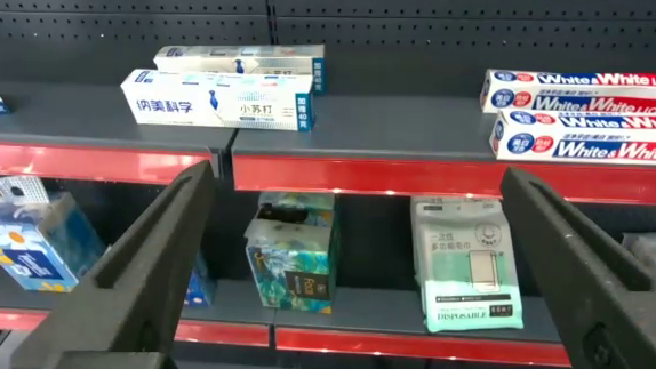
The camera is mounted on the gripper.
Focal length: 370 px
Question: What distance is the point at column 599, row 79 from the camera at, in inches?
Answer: 17.1 inches

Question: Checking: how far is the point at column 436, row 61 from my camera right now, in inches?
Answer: 23.5 inches

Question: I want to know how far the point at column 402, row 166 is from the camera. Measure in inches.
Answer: 16.2 inches

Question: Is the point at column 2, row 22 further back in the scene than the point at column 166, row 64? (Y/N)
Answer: Y

